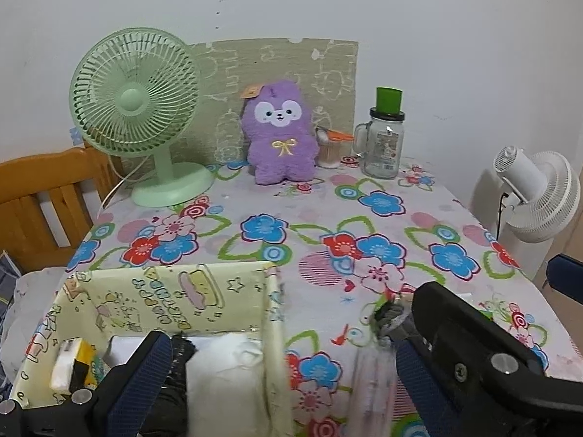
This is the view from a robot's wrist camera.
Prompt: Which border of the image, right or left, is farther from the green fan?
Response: right

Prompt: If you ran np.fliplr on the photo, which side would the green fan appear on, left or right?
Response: right

